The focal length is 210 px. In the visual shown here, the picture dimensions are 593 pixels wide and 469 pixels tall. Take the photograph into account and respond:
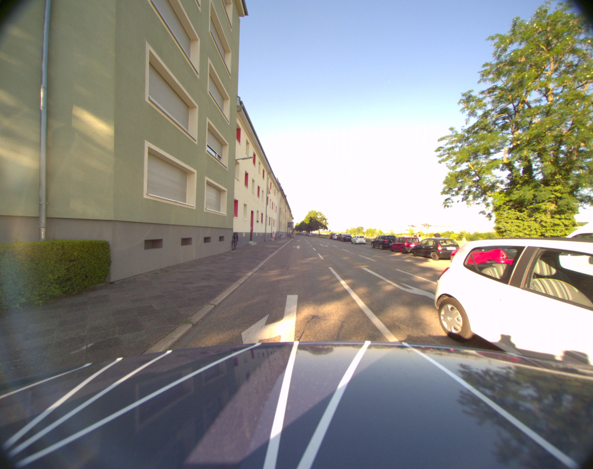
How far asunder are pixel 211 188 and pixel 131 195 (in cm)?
615

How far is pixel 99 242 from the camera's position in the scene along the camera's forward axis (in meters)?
5.19

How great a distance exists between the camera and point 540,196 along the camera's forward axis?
12234mm

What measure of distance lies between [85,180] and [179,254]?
4.03 meters

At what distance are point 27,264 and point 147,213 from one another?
126 inches

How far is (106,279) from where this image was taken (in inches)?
201

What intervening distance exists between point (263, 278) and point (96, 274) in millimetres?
4477

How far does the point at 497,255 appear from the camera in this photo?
261 cm

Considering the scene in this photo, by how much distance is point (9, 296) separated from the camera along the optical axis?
3335mm

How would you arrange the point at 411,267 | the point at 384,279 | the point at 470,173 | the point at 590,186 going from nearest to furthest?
the point at 384,279 → the point at 411,267 → the point at 590,186 → the point at 470,173

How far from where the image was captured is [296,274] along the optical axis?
8410 mm

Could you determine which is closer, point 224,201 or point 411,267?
point 411,267

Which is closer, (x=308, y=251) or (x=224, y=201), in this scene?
(x=224, y=201)

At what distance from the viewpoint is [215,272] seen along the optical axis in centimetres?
822

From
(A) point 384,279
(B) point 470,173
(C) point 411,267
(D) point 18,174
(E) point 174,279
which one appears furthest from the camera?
(B) point 470,173

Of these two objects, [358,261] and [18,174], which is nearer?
[18,174]

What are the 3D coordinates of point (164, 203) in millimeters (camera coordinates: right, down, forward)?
(-4585, -1062, 7350)

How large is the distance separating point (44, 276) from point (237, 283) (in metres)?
4.06

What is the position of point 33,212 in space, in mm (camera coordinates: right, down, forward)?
(-5660, -476, 4546)

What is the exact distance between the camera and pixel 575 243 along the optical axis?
6530 mm

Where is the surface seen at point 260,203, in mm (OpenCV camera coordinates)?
(-4459, -3817, 25876)

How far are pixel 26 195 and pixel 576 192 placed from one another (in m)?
25.8

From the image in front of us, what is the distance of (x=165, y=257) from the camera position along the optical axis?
7.60m
